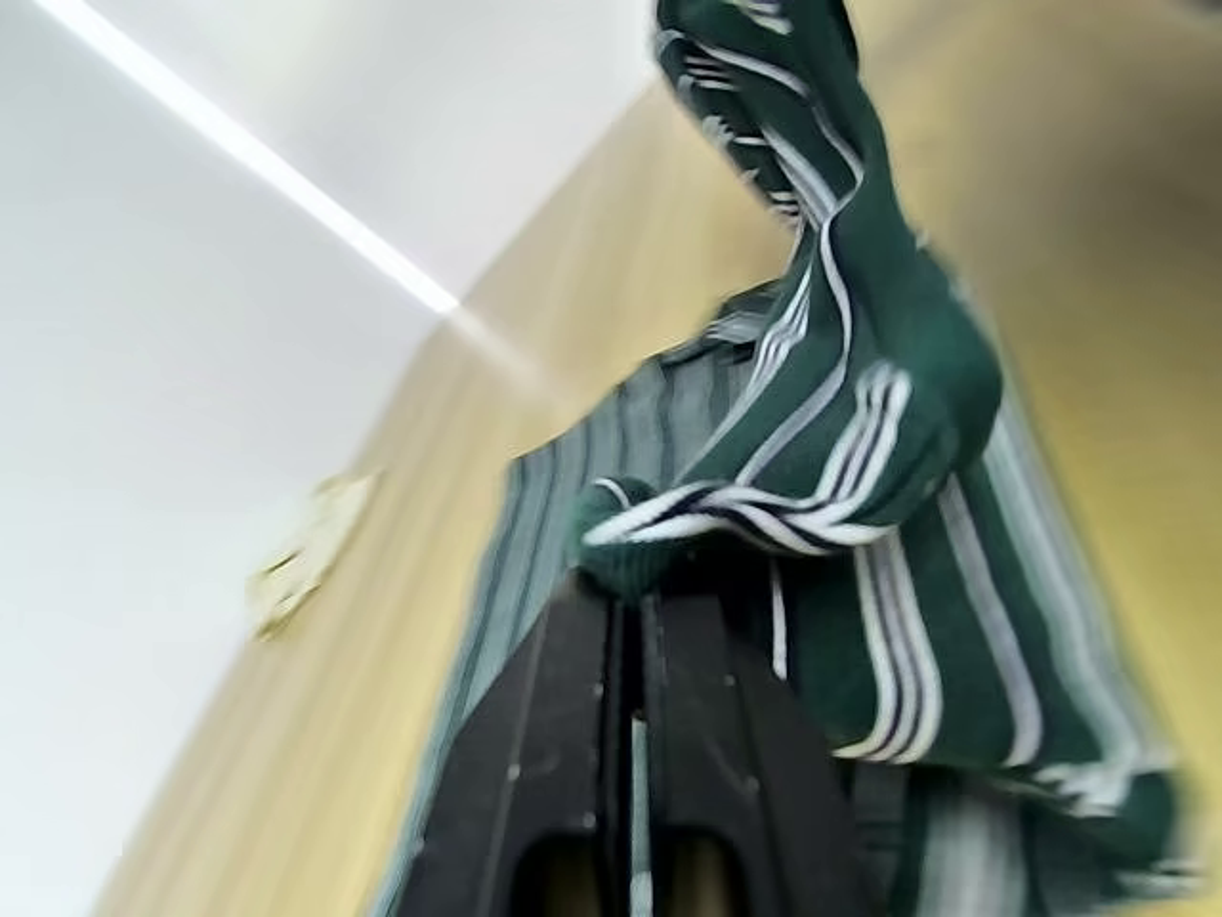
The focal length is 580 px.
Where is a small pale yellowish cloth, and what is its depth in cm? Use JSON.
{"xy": [287, 581], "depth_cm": 67.5}
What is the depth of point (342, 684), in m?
0.420
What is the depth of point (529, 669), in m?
0.068
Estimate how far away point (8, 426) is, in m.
0.589
